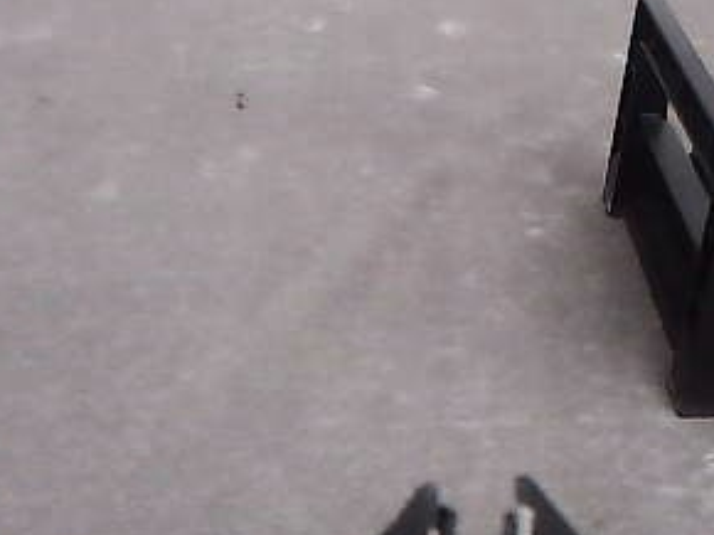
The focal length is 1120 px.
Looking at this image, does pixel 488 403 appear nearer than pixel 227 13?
Yes

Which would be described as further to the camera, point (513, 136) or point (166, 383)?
point (513, 136)

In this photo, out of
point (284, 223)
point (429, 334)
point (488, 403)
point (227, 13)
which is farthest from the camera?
point (227, 13)

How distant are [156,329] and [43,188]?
0.10m

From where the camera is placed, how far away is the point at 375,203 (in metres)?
0.41

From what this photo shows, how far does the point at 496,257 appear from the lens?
0.38 meters

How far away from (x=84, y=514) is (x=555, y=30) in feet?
1.19

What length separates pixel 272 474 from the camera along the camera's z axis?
29.0 cm

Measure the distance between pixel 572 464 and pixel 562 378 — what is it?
0.04 m

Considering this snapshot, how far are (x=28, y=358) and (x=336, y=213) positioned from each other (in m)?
0.12

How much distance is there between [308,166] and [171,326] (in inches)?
4.24

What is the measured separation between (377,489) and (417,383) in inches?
1.74

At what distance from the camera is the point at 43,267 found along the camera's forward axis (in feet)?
1.21

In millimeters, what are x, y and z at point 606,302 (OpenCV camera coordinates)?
(81, 11, 356)

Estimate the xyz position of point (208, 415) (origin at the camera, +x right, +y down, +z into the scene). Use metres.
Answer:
(-0.040, 0.040, 0.309)

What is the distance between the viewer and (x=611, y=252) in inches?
14.99

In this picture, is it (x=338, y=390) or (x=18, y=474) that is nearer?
(x=18, y=474)

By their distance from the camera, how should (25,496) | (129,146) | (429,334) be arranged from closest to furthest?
1. (25,496)
2. (429,334)
3. (129,146)

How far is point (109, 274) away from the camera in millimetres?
364

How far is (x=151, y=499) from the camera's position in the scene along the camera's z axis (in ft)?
0.93

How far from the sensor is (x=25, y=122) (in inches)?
17.70

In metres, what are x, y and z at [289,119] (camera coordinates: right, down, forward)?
(-0.027, -0.060, 0.458)

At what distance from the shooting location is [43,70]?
1.610 feet
